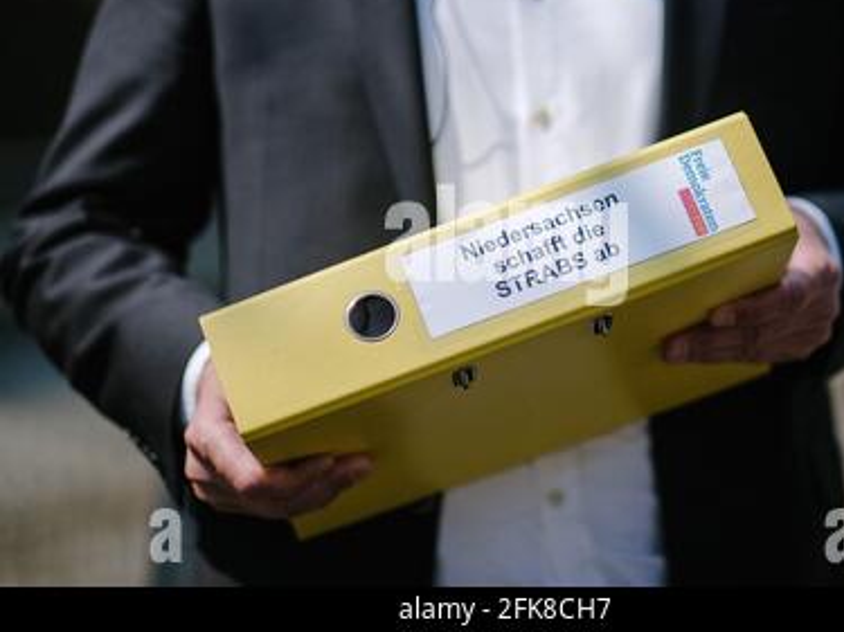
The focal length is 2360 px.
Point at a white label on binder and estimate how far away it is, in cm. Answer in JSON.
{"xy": [577, 239], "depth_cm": 125.6}
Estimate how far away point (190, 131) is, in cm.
153.2
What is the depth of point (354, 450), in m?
1.335
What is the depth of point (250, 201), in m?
1.482
